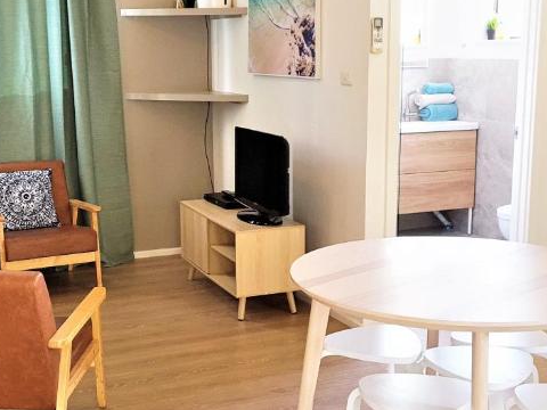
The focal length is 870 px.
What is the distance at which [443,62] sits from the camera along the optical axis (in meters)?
6.39

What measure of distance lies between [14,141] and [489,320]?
398 cm

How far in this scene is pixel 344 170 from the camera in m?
4.43

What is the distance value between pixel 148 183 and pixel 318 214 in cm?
168

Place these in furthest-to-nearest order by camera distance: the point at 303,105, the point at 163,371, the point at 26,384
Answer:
the point at 303,105, the point at 163,371, the point at 26,384

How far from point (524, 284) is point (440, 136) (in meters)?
3.52

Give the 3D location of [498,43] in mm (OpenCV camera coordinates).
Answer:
(1529, -1094, 5929)

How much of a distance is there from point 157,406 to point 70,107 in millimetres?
2671

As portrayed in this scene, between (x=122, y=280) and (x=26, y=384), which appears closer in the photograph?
(x=26, y=384)

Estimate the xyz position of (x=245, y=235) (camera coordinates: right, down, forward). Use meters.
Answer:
(-0.14, 0.16, 4.56)

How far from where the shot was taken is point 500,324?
2179 mm

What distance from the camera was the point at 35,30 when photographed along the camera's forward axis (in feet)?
17.8

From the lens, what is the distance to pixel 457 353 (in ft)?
9.26

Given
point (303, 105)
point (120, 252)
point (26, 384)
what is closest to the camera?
point (26, 384)

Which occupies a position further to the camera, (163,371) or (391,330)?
(163,371)

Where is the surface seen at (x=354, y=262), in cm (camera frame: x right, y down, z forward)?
(26, 19, 279)

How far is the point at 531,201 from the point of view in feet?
15.4

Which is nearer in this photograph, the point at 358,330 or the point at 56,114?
the point at 358,330

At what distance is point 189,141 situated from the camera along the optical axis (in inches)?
240

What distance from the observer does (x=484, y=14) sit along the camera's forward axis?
614 centimetres

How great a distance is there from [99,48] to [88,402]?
275 centimetres

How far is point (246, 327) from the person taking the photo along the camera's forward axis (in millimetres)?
4511

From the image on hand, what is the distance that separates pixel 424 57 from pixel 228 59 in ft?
5.02
